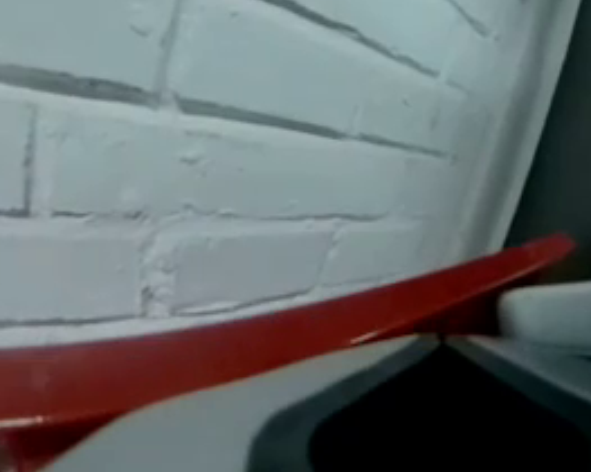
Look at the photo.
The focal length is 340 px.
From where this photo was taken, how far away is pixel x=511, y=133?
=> It's roughly 0.295 m from the lens.
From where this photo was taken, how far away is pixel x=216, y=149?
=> It's roughly 0.188 m from the lens.
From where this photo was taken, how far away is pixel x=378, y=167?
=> It's roughly 0.251 m from the lens.
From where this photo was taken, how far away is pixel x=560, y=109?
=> It's roughly 0.279 m from the lens.
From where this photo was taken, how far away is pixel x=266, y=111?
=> It's roughly 0.190 m from the lens.
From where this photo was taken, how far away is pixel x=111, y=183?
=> It's roughly 0.170 m from the lens.
